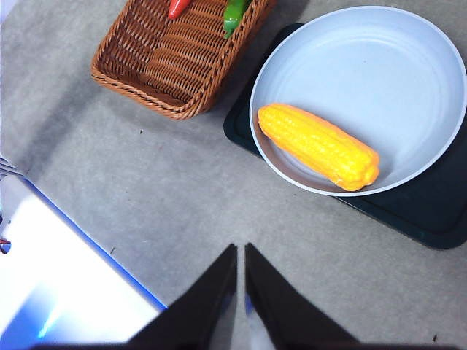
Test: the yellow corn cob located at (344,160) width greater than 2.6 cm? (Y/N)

Y

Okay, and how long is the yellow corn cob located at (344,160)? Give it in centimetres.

13.2 cm

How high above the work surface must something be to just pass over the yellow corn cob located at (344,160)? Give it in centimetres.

5.0 cm

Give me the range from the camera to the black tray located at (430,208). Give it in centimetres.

28.8 cm

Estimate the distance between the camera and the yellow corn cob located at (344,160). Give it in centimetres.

28.4 cm

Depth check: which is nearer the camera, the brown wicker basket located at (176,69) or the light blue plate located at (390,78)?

the light blue plate

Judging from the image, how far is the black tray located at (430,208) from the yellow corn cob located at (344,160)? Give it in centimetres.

8.7 cm

